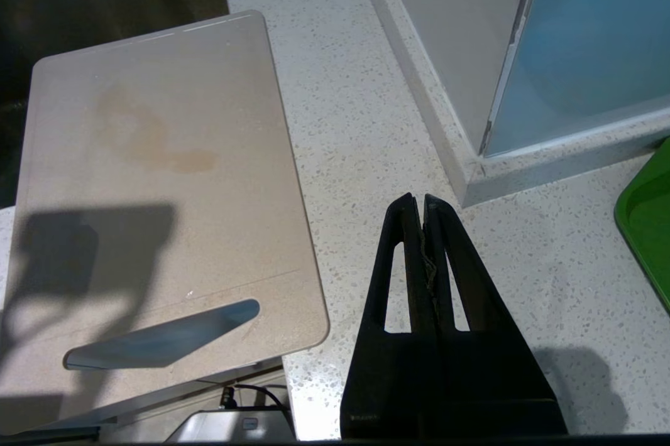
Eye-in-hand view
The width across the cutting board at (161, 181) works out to twenty-seven centimetres.
